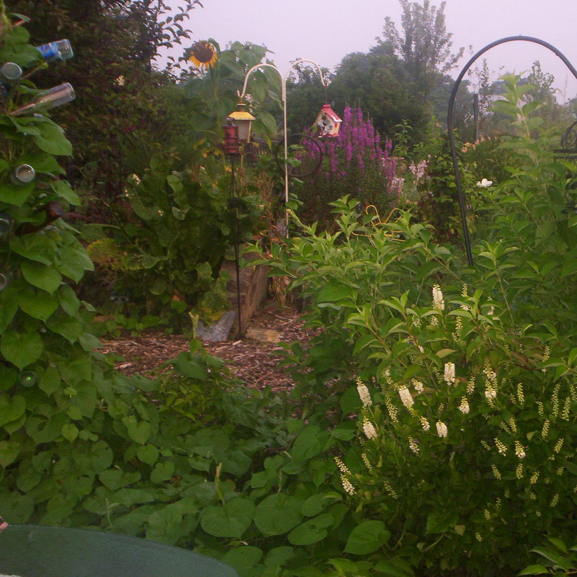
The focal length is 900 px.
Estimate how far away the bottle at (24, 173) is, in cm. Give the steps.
Endpoints: (11, 174), (36, 174)
Physical size ≈ 9.0 cm
Size in pixels = 36 - 11 = 25 px
Distance from the camera = focal length * physical size / size in pixels = 900 * 9.0 / 25 = 324.0 cm
